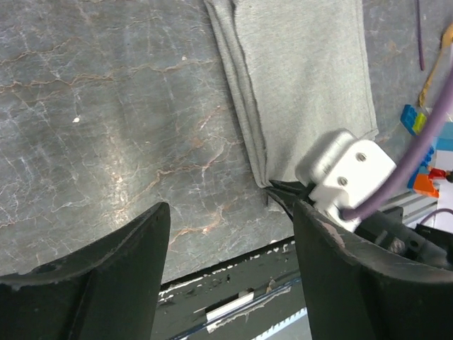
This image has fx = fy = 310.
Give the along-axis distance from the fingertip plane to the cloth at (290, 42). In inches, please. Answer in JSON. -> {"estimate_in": 10}
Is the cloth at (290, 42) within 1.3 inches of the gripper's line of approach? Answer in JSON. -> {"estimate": false}
